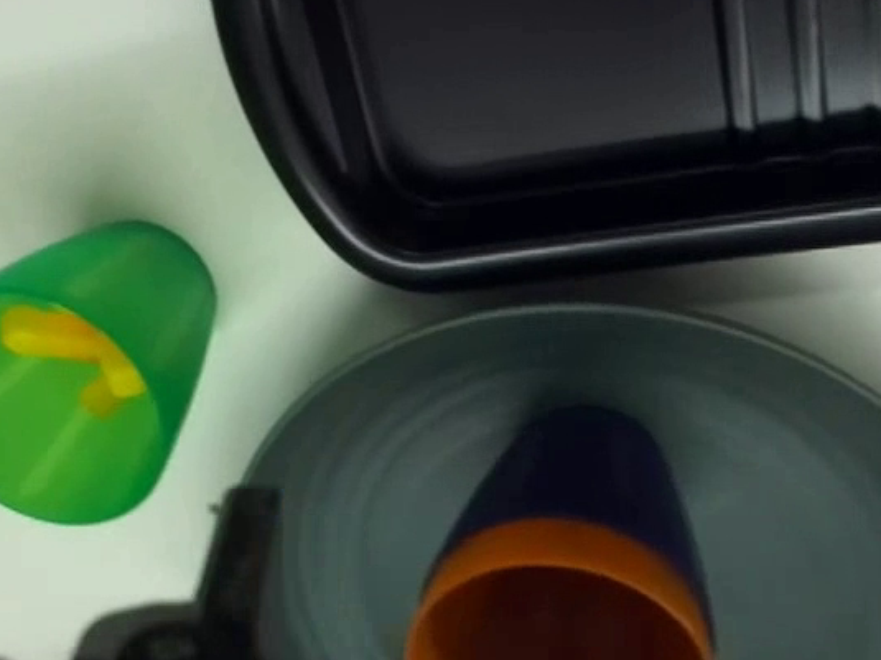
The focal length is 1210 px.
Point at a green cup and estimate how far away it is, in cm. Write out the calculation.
Position in the image: (60, 351)
Opposite edges: (0, 502), (112, 224)
Size in pixels = √((112 - 0)² + (502 - 224)²) = 300 px
True size ≈ 9.1 cm
Depth = focal length · true size / size in pixels = 1210 · 9.1 / 300 = 36.7 cm
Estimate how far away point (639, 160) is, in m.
0.34
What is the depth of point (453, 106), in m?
0.34
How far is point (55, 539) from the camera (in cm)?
47.1
